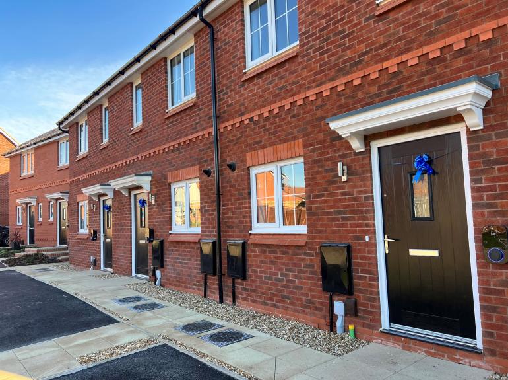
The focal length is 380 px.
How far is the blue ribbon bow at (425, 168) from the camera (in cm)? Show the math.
Edge pixels: (417, 155), (417, 183)
Real size: about 30.9 cm
Size in the image = 183 - 155 = 28 px
Depth = focal length * real size / size in the image = 380 * 30.9 / 28 = 419.4 cm
